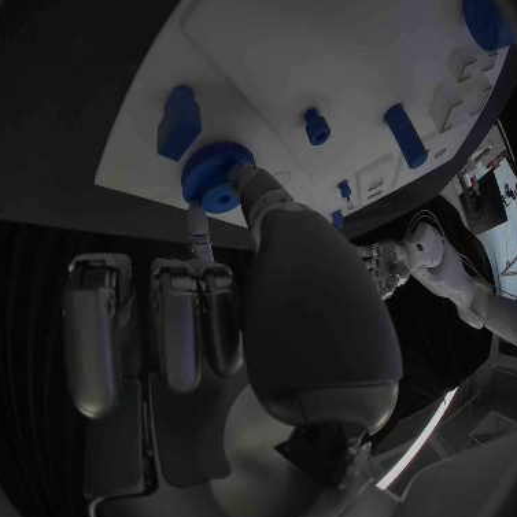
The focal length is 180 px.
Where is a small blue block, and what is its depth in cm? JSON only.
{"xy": [180, 121], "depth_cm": 6.9}
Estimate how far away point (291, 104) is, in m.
0.087
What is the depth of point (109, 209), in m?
0.150
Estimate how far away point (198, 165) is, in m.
0.123
